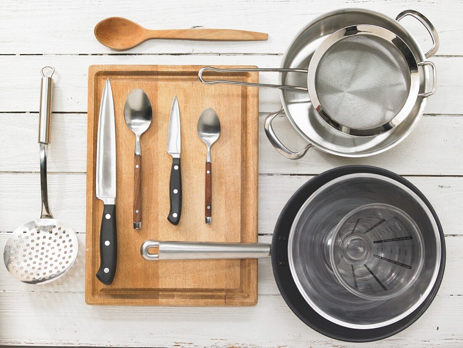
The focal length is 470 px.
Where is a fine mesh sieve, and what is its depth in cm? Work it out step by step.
Position in the image: (353, 82)
Endpoints: (203, 82), (433, 78)
Span in the image = sqrt((433 - 203)^2 + (82 - 78)^2) = 230 px
Physical span ≈ 33.8 cm
Depth = focal length * physical span / span in the image = 470 * 33.8 / 230 = 69.1 cm
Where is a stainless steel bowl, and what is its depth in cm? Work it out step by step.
Position in the image: (321, 241)
Endpoints: (335, 179), (384, 326)
Span in the image = sqrt((384 - 335)^2 + (326 - 179)^2) = 155 px
Physical span ≈ 21.4 cm
Depth = focal length * physical span / span in the image = 470 * 21.4 / 155 = 64.9 cm
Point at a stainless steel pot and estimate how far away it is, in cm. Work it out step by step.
Position in the image: (310, 103)
Endpoints: (265, 120), (438, 46)
Span in the image = sqrt((438 - 265)^2 + (120 - 46)^2) = 188 px
Physical span ≈ 28.0 cm
Depth = focal length * physical span / span in the image = 470 * 28.0 / 188 = 70.0 cm
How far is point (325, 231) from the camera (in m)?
0.652
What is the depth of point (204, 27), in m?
0.730
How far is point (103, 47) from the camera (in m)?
0.729
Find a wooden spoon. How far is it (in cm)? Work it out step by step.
Position in the image: (140, 33)
Endpoints: (94, 32), (268, 36)
Span in the image = sqrt((268 - 94)^2 + (36 - 32)^2) = 174 px
Physical span ≈ 26.6 cm
Depth = focal length * physical span / span in the image = 470 * 26.6 / 174 = 71.9 cm
